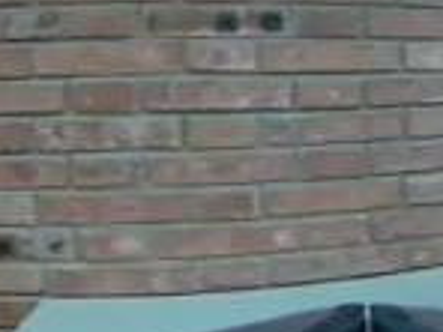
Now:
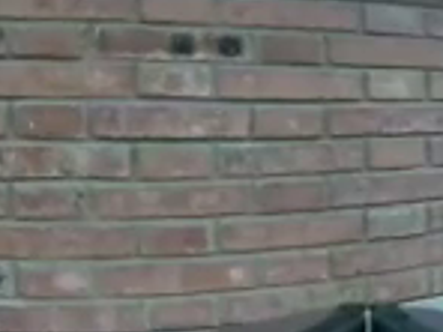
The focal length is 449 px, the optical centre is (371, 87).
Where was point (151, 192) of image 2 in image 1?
[200, 161]
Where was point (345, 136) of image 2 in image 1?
[384, 105]
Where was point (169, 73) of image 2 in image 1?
[214, 49]
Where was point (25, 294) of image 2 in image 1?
[85, 258]
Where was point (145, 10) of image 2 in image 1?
out of view
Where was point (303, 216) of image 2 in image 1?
[344, 183]
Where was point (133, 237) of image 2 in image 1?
[184, 203]
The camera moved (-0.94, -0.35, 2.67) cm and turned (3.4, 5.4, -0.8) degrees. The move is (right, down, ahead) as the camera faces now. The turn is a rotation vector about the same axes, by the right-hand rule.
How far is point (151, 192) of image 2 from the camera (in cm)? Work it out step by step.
Same point in image 1: (200, 161)
Lens distortion: too large to triangulate
Depth ≈ 60.8 cm
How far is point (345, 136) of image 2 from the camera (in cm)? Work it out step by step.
Same point in image 1: (384, 105)
Lens distortion: small
Without the rotation = (384, 105) rotated by (-3.4, -5.4, 0.8) degrees = (341, 132)
Shift in x = 341 - 345 = -4 px, too small to triangulate
Depth ≈ 72.8 cm
